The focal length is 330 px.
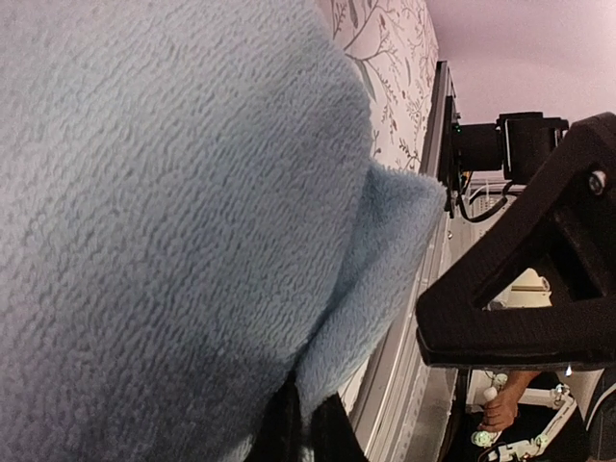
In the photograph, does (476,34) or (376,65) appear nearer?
(376,65)

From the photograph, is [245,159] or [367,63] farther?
[367,63]

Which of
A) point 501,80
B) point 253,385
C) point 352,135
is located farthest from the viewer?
point 501,80

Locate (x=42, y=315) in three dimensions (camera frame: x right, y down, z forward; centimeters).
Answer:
(-3.7, 1.2, 3.5)

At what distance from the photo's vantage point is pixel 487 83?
51.0cm

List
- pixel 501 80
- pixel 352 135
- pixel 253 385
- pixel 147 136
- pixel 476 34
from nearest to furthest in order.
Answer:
pixel 147 136 < pixel 253 385 < pixel 352 135 < pixel 476 34 < pixel 501 80

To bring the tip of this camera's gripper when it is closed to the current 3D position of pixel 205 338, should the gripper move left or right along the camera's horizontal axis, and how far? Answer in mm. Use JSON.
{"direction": "left", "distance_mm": 20}

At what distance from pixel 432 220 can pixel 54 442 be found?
0.113 metres

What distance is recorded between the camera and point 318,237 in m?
0.088

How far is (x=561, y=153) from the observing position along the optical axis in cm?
7.5

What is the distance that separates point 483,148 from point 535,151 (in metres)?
0.068

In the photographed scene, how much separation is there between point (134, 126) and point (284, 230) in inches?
1.68

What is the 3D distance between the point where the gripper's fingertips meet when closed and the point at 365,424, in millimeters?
116

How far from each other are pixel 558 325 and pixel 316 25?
10.1cm

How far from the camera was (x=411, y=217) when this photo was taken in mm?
101

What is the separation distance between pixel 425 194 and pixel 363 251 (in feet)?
0.092

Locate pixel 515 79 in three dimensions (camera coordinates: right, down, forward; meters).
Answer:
(0.390, -0.273, 0.481)

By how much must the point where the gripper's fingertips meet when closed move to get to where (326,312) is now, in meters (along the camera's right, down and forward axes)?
(0.006, -0.026, 0.002)

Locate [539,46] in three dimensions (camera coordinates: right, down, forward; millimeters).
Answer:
(407, -312, 409)

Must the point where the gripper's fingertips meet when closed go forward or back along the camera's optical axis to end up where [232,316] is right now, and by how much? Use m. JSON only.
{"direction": "back", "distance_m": 0.027}

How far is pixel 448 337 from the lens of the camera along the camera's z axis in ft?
0.242

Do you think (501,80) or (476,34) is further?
(501,80)

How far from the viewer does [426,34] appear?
1.148ft

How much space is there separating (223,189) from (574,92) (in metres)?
0.705

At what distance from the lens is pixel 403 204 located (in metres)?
0.103

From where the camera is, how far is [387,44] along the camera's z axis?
20.0cm

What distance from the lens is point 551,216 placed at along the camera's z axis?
76 mm
